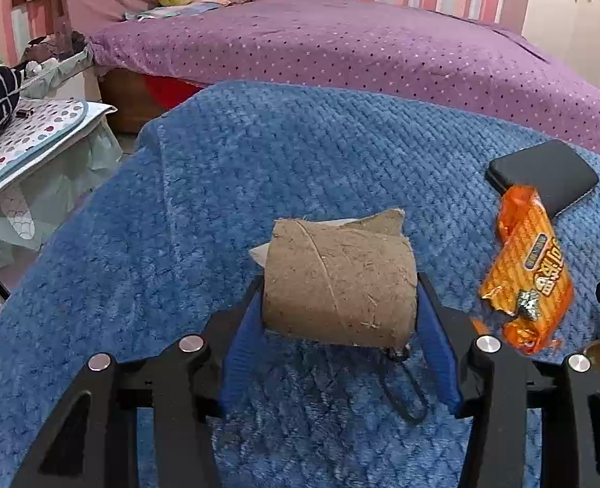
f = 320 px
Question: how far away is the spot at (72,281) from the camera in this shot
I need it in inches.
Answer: approximately 7.2 inches

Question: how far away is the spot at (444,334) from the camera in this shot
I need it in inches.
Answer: approximately 3.2 inches

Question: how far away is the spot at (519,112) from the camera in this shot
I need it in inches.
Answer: approximately 28.4 inches

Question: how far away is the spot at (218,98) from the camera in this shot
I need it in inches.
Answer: approximately 14.0 inches

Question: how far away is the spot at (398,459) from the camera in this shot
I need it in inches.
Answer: approximately 4.9 inches

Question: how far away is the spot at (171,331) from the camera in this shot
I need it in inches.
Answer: approximately 6.7 inches

